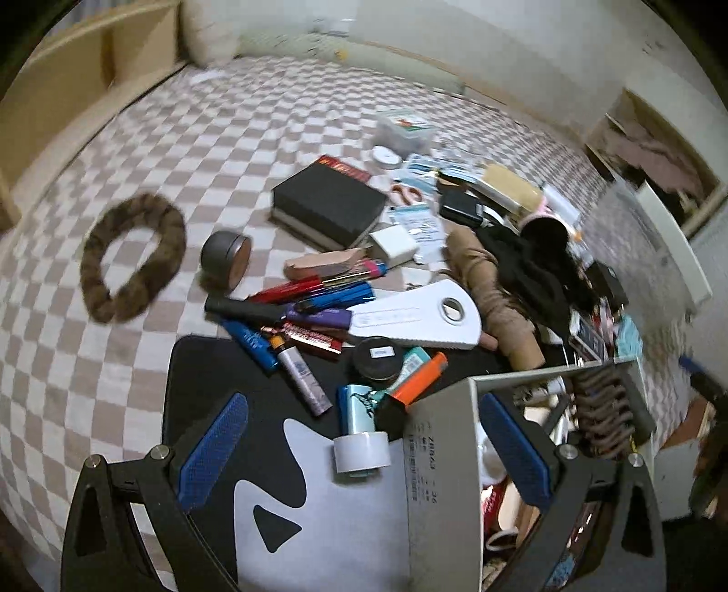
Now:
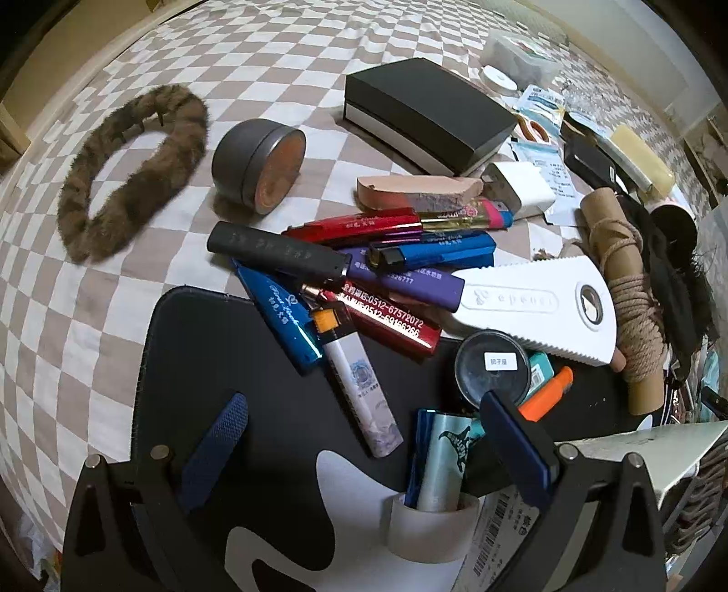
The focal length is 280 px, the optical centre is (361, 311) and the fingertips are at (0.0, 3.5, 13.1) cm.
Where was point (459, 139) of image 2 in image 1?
[342, 227]
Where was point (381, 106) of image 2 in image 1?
[295, 210]
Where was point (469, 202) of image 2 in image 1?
[355, 264]
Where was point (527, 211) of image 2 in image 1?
[397, 260]
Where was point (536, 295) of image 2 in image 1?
[405, 312]
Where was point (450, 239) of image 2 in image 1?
[342, 289]
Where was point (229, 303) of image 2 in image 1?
[220, 342]
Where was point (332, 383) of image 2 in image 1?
[285, 376]
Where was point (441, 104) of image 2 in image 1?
[332, 202]
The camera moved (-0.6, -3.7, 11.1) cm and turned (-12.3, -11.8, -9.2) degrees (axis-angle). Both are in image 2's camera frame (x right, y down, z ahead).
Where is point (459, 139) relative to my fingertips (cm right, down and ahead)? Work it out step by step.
Same point in image 1: (342, 227)
Lens distortion: too large to triangulate
Estimated depth ≈ 14.4 cm
Right of the camera ≈ 6.1 cm
Down from the camera ≈ -10.8 cm
Offset = (right, down, depth) − fingertips = (6.1, -10.8, 14.4) − (0.0, 3.5, 13.1) = (6.1, -14.3, 1.3) cm
Would the fingertips close on that exact spot? no
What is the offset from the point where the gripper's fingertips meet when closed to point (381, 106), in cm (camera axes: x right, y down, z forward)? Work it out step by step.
Same point in image 1: (295, 210)
Lens distortion: too large to triangulate
Estimated depth ≈ 16.1 cm
Right of the camera ≈ 1.4 cm
Down from the camera ≈ -14.7 cm
Offset = (right, down, depth) − fingertips = (1.4, -14.7, 16.1) − (0.0, 3.5, 13.1) = (1.4, -18.2, 3.0) cm
Would the fingertips close on that exact spot? no
